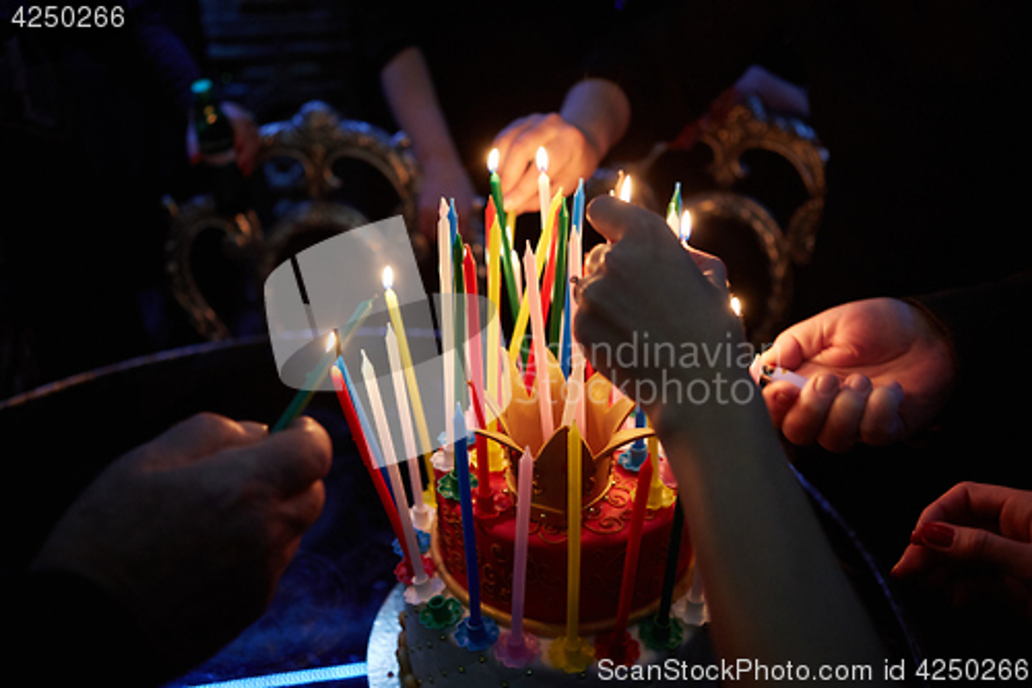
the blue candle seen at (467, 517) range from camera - 0.478 m
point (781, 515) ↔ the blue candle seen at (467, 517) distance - 0.190 m
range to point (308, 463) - 0.446 m
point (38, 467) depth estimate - 0.696 m
